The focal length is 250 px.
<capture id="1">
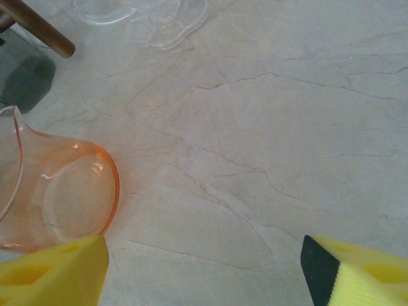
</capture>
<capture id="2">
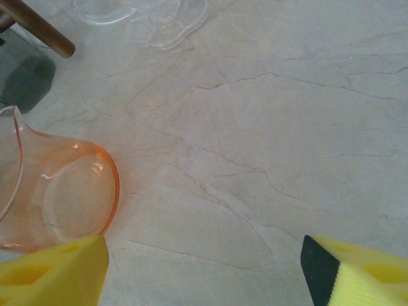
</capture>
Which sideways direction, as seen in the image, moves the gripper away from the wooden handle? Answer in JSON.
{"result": "right"}
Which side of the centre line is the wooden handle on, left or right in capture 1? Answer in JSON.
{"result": "left"}
